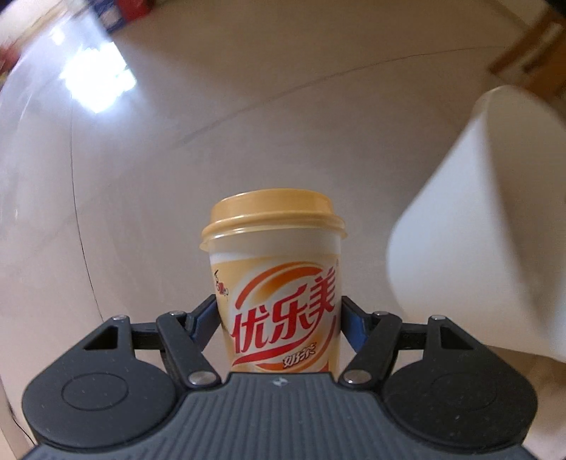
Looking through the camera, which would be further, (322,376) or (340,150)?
(340,150)

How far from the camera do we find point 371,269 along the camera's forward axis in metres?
0.367

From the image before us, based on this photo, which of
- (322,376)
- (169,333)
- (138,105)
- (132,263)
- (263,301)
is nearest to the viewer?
(322,376)

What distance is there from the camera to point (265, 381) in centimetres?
6.2

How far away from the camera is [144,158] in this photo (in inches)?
18.05

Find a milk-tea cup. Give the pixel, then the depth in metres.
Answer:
(276,283), 0.108 metres

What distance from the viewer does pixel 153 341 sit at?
9.1cm

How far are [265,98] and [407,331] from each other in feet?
1.606

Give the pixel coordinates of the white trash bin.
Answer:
(487,226)

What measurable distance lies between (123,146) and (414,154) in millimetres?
579

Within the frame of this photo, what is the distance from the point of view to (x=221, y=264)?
0.116m

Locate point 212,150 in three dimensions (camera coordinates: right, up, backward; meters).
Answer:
(-0.112, 0.165, -0.442)

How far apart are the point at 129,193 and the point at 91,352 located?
18.14 inches

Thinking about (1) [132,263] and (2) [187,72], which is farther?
(2) [187,72]

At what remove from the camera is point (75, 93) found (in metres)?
0.573

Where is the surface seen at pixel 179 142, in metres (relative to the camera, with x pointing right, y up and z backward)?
(-0.185, 0.193, -0.457)

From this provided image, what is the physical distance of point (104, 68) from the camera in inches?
22.83

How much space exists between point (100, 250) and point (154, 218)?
0.136 metres

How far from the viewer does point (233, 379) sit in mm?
62
